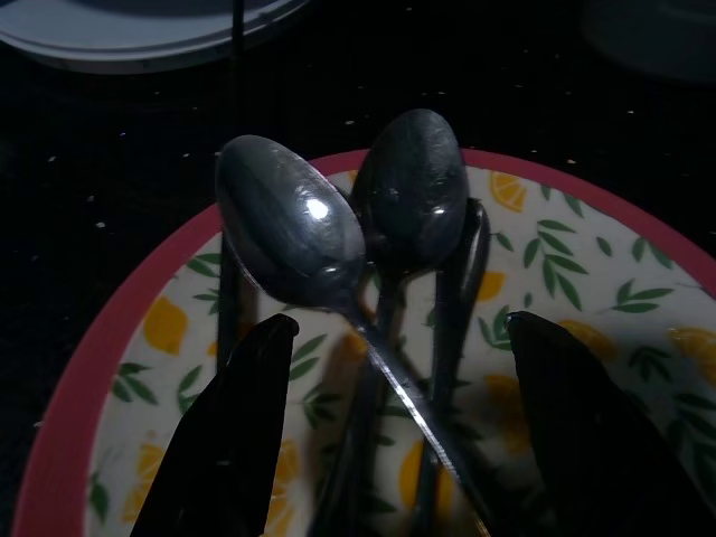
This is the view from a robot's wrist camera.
How far away does point x=37, y=411 sit from the point where this was shot?
A) 141 millimeters
B) 99 millimeters
Answer:
A)
Tell me the distance from the camera to point x=39, y=514.
A) 59 millimeters
B) 32 millimeters
C) 17 millimeters
D) 111 millimeters
Answer:
D)
How far away from the viewer does point x=299, y=251 sit?
A) 210 millimeters
B) 140 millimeters
Answer:
B)
Report the depth value at point x=677, y=72.
A) 116 millimeters
B) 779 millimeters
C) 413 millimeters
D) 219 millimeters
Answer:
D)
What is the distance between the camera and point x=558, y=338?
A) 46 millimeters
B) 92 millimeters
C) 23 millimeters
Answer:
B)
how far away is point x=20, y=145 from the camera in this shot
A) 1546 millimeters
B) 807 millimeters
C) 220 millimeters
D) 422 millimeters
Answer:
C)
What distance is point x=638, y=272 from the camera at?
A) 232 millimeters
B) 352 millimeters
C) 153 millimeters
Answer:
C)
